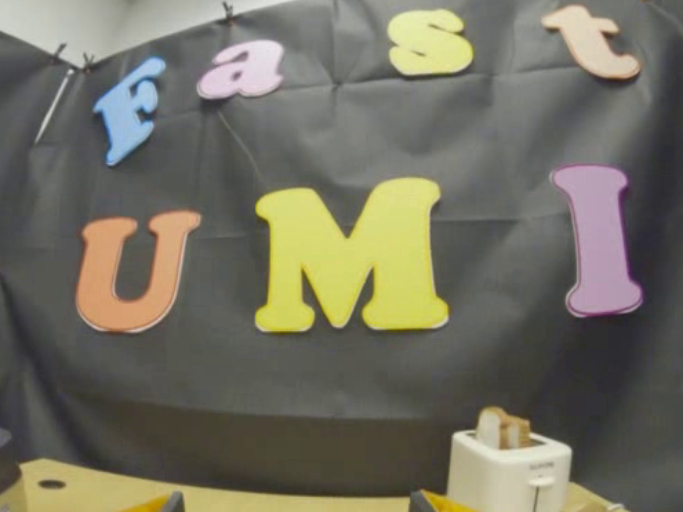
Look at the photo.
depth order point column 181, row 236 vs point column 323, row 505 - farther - Point column 181, row 236
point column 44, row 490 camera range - 23 in
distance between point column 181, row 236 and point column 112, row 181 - 13 in
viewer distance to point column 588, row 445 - 26 in
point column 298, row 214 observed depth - 35 in
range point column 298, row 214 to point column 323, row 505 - 24 in
